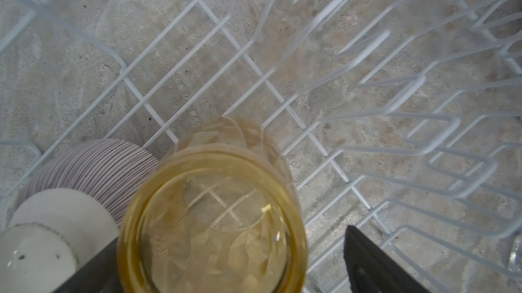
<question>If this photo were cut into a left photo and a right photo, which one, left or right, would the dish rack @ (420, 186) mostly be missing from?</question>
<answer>left</answer>
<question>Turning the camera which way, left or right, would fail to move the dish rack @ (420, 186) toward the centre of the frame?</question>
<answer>left</answer>
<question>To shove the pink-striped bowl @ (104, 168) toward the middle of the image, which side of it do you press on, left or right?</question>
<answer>left</answer>
